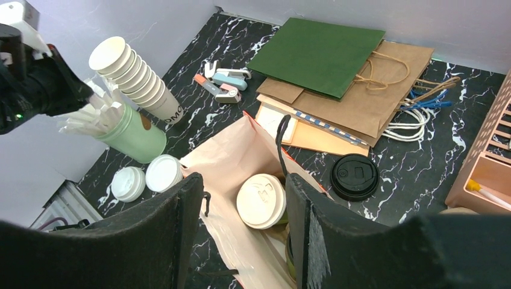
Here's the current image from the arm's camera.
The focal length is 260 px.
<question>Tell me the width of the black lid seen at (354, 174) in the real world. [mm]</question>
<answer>I'd say 84 mm.</answer>
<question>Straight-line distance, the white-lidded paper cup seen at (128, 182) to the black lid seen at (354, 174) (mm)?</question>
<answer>Close to 529 mm.</answer>
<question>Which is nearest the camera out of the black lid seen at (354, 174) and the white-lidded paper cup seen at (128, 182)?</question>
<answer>The black lid, by the look of it.</answer>
